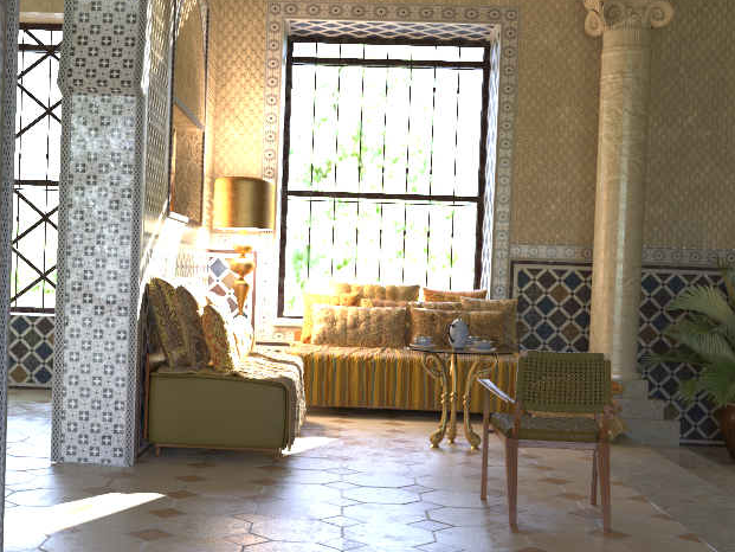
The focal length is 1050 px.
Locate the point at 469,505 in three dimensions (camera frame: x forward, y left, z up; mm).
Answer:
(7829, -752, -1703)

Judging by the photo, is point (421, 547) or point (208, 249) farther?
point (208, 249)

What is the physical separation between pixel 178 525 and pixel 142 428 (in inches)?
103

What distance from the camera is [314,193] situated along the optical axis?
48.1ft

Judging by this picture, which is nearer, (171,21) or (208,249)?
(171,21)

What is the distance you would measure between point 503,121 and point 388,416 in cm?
414

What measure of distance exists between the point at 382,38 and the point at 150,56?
6.20 meters

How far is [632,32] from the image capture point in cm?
1287

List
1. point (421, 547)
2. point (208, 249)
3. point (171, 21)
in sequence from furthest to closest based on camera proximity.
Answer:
point (208, 249), point (171, 21), point (421, 547)

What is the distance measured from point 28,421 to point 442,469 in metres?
4.54

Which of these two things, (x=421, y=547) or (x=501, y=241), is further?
(x=501, y=241)

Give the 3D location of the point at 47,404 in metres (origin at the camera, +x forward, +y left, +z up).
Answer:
(12.18, 3.79, -1.52)

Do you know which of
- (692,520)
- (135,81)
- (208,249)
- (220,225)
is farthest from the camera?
(208,249)

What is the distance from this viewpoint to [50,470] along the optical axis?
8.31 metres

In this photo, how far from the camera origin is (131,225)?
28.3 ft

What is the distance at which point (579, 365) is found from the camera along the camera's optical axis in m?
7.32

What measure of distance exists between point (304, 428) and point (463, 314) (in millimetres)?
2808

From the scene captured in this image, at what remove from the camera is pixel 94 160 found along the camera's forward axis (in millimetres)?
8651

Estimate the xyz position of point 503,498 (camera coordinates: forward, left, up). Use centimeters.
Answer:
(815, -104, -171)

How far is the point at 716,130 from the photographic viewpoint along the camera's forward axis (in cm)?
1382

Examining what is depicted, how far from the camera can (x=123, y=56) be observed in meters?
8.57

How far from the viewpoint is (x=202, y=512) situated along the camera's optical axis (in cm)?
715

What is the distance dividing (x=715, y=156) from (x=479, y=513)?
792cm
